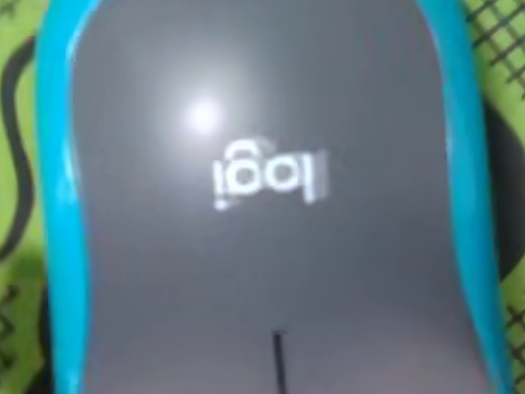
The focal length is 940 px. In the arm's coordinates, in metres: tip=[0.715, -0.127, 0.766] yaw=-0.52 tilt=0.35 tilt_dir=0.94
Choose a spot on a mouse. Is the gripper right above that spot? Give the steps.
Mouse: at (271, 172)
Going straight down, the gripper lands at: (281, 307)
Error right in the picture ≈ -0.002 m
Error up in the picture ≈ 0.019 m
Picture right, in the arm's axes = (cos(yaw), sin(yaw)) = (cos(-0.52), sin(-0.52)) = (0.868, -0.497)
Picture up, in the arm's axes = (-sin(yaw), cos(yaw)) = (0.497, 0.868)
Move = error right × picture right + error up × picture up = -0.002 × (0.868, -0.497) + 0.019 × (0.497, 0.868) = (0.008, 0.017) m
Goal = tip + move = (0.715, -0.127) + (0.008, 0.017) = (0.723, -0.110) m
Length of the move = √(0.008² + 0.017²) = 0.019 m
Lined up (within 0.02 m)? 0.019 < 0.02, so yes
